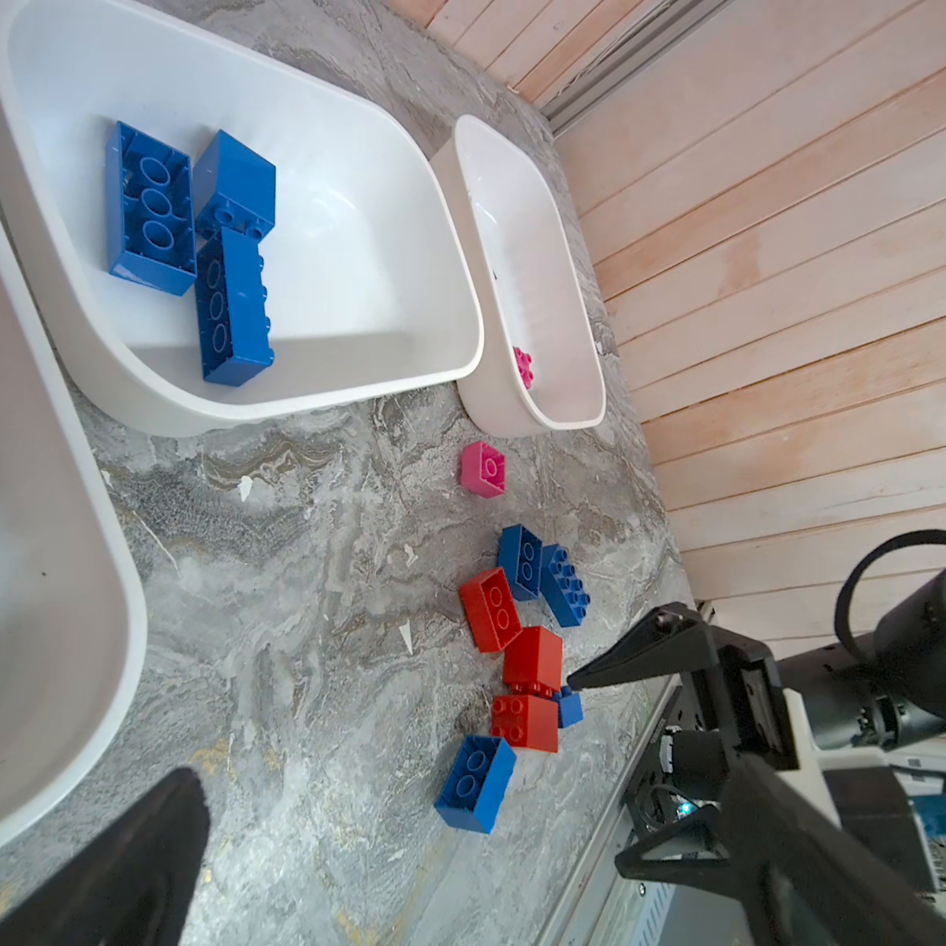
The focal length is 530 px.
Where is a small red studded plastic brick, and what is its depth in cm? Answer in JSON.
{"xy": [523, 714], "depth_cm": 36.7}
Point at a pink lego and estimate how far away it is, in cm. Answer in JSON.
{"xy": [481, 458], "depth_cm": 40.2}
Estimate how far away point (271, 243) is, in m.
0.317
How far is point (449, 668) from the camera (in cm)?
36.1
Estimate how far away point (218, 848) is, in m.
0.229
